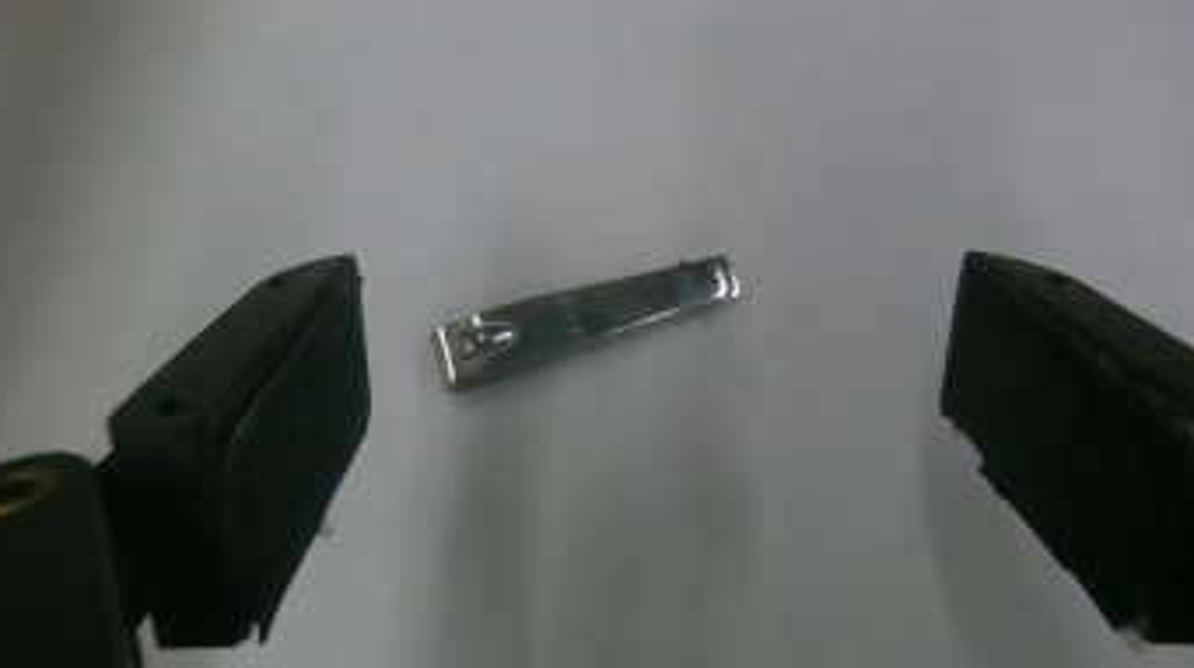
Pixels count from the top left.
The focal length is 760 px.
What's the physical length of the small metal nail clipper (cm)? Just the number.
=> 5.9
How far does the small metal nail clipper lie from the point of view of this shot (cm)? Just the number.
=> 14.2
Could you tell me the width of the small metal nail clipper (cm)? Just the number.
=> 1.1
